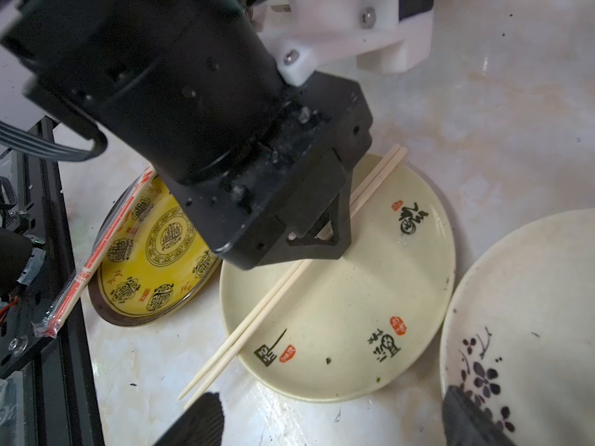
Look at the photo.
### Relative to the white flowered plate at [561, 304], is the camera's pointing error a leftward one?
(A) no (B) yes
B

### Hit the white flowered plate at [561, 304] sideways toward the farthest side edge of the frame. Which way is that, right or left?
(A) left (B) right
A

